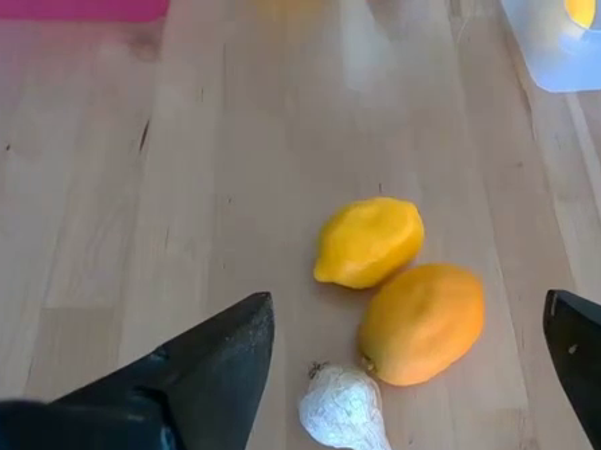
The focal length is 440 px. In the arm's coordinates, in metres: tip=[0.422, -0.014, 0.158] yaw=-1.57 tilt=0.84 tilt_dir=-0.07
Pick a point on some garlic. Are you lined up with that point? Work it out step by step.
Garlic: at (342, 403)
Going straight down, the gripper lands at: (367, 388)
Offset right in the picture ≈ -0.012 m
Offset up in the picture ≈ -0.008 m
Picture right, in the arm's axes = (cos(yaw), sin(yaw)) = (cos(-1.57), sin(-1.57)) = (0.001, -1.000)
Picture up, in the arm's axes = (-sin(yaw), cos(yaw)) = (1.000, 0.001)
Move = offset right * picture right + offset up * picture up = -0.012 * (0.001, -1.000) + (-0.008) * (1.000, 0.001) = (-0.008, 0.012) m
Target = tip + move = (0.422, -0.014) + (-0.008, 0.012) = (0.414, -0.002) m
Length of the move = sqrt((-0.008)^2 + 0.012^2) = 0.014 m
Lined up (within 0.02 m)? 0.014 < 0.02, so yes
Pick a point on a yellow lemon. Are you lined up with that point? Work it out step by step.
Yellow lemon: at (371, 235)
Going straight down, the gripper lands at: (367, 388)
Offset right in the picture ≈ 0.002 m
Offset up in the picture ≈ 0.079 m
Picture right, in the arm's axes = (cos(yaw), sin(yaw)) = (cos(-1.57), sin(-1.57)) = (0.001, -1.000)
Picture up, in the arm's axes = (-sin(yaw), cos(yaw)) = (1.000, 0.001)
Move = offset right * picture right + offset up * picture up = 0.002 * (0.001, -1.000) + 0.079 * (1.000, 0.001) = (0.079, -0.002) m
Target = tip + move = (0.422, -0.014) + (0.079, -0.002) = (0.501, -0.016) m
Length of the move = sqrt(0.079^2 + (-0.002)^2) = 0.079 m
Lined up (within 0.02 m)? 0.079 >= 0.02, so no
